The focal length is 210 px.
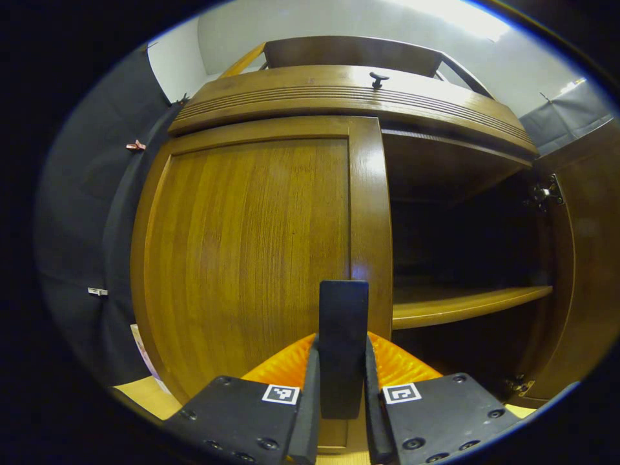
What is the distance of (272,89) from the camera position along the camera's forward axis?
0.206 metres

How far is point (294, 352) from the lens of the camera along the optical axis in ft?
0.352

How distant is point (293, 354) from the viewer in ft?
0.347

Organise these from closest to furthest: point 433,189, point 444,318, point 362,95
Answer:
point 444,318
point 362,95
point 433,189

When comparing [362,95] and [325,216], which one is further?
[362,95]

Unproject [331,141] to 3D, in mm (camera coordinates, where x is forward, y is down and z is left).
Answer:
(180, -100, -18)

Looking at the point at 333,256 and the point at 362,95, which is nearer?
the point at 333,256

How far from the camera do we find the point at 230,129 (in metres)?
0.196

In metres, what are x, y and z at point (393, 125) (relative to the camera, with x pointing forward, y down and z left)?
(0.193, -0.140, -0.091)

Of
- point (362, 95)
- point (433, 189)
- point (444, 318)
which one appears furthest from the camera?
point (433, 189)

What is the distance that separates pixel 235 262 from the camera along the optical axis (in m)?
0.166

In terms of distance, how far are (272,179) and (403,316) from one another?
18.6 cm

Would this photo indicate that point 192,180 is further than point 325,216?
Yes

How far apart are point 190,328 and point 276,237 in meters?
0.135

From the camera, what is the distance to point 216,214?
177 millimetres

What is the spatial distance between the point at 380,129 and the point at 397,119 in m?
0.038

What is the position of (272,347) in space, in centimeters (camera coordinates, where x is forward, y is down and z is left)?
(14.8, 10.9, 3.5)

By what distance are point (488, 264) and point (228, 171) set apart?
0.468m

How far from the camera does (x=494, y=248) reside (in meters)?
0.279

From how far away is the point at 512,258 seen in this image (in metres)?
0.224

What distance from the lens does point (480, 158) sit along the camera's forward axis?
200 millimetres

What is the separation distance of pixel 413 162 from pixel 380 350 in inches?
11.09

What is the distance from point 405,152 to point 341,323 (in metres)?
0.248
